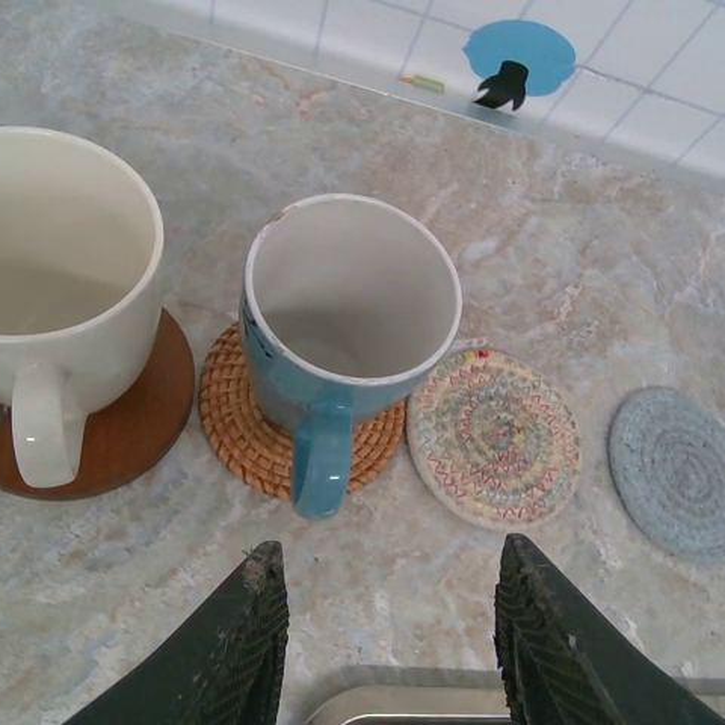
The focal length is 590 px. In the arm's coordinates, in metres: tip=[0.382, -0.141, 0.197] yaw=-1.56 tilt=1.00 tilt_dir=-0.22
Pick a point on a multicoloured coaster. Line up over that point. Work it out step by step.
Multicoloured coaster: at (493, 437)
Spot straight below the gripper: (246, 632)
Gap right in the image ≈ 0.124 m
Gap up in the image ≈ 0.102 m
Image right, in the arm's axes = (cos(yaw), sin(yaw)) = (cos(-1.56), sin(-1.56)) = (0.011, -1.000)
Image up, in the arm's axes = (-sin(yaw), cos(yaw)) = (1.000, 0.011)
Move = gap right × image right + gap up × image up = 0.124 × (0.011, -1.000) + 0.102 × (1.000, 0.011) = (0.103, -0.123) m
Goal = tip + move = (0.382, -0.141) + (0.103, -0.123) = (0.485, -0.264) m
Distance to move = √(0.103² + (-0.123)²) = 0.160 m
Lined up to begin with (within 0.02 m)? 0.160 ≥ 0.02, so no
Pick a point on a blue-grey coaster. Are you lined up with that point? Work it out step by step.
Blue-grey coaster: at (684, 470)
Spot straight below the gripper: (246, 632)
Gap right in the image ≈ 0.254 m
Gap up in the image ≈ 0.094 m
Image right, in the arm's axes = (cos(yaw), sin(yaw)) = (cos(-1.56), sin(-1.56)) = (0.011, -1.000)
Image up, in the arm's axes = (-sin(yaw), cos(yaw)) = (1.000, 0.011)
Move = gap right × image right + gap up × image up = 0.254 × (0.011, -1.000) + 0.094 × (1.000, 0.011) = (0.097, -0.253) m
Goal = tip + move = (0.382, -0.141) + (0.097, -0.253) = (0.479, -0.394) m
Distance to move = √(0.097² + (-0.253)²) = 0.271 m
Lined up (within 0.02 m)? 0.271 ≥ 0.02, so no
